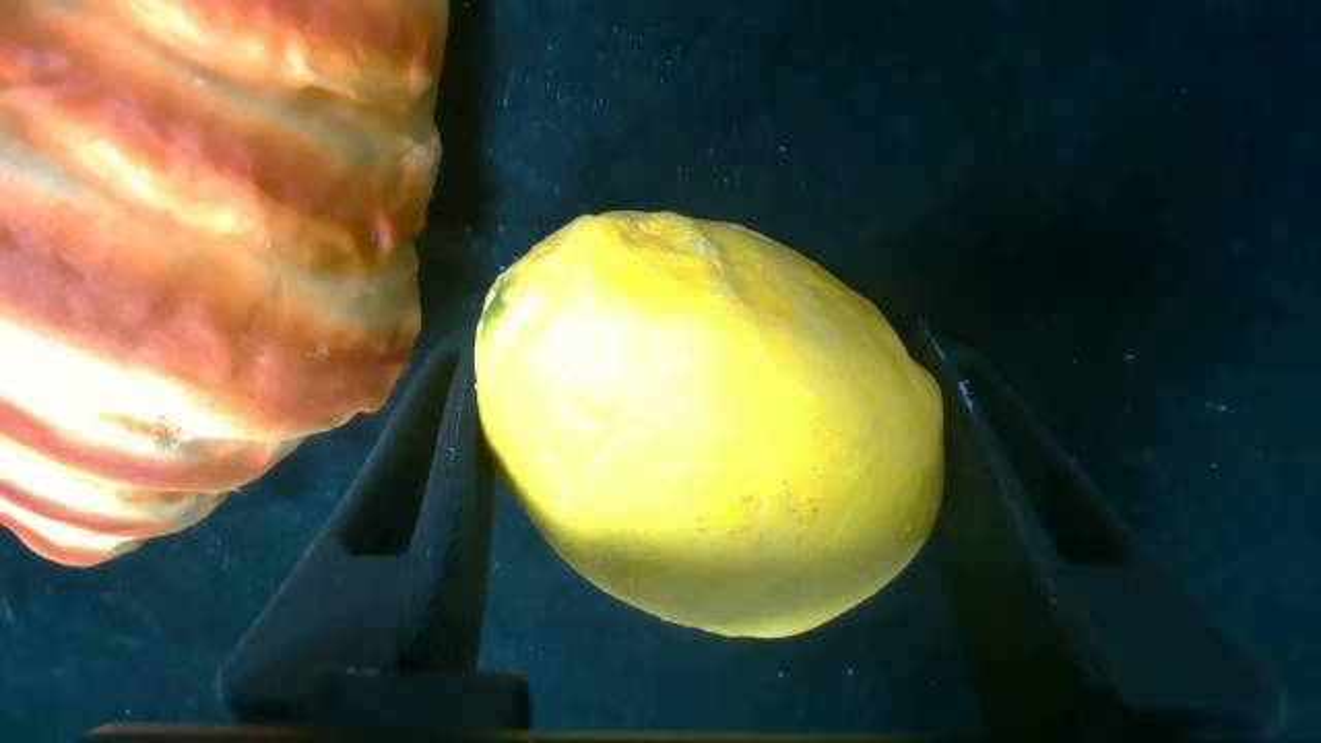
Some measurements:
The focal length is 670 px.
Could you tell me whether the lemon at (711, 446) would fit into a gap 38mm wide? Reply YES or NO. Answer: NO.
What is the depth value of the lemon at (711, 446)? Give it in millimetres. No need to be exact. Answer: Somewhere near 86mm.
